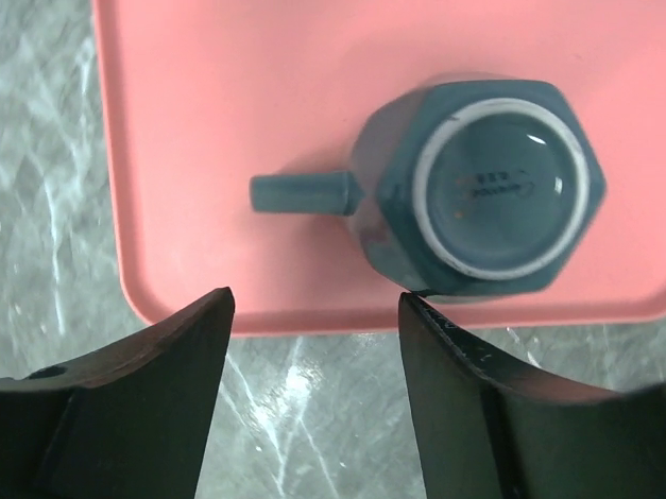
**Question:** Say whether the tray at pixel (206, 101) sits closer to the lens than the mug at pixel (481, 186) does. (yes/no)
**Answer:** no

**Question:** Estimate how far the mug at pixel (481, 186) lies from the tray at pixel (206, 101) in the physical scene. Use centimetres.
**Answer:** roughly 15.2 cm

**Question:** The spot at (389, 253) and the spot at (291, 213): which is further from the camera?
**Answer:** the spot at (291, 213)

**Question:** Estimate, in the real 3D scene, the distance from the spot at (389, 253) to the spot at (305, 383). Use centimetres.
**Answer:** roughly 13.1 cm

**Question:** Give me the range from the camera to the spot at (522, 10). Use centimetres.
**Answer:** roughly 20.8 cm

